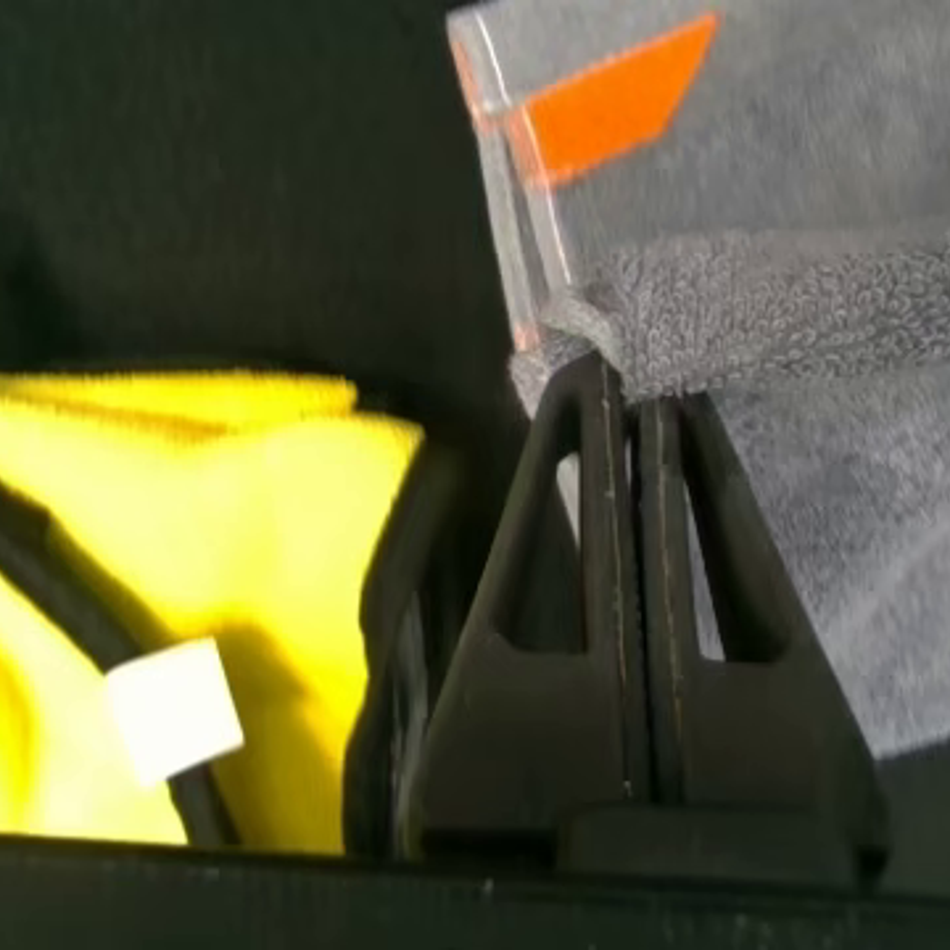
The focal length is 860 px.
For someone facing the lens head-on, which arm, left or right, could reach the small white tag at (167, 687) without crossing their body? Right.
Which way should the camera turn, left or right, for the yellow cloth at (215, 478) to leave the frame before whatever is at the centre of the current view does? Right.
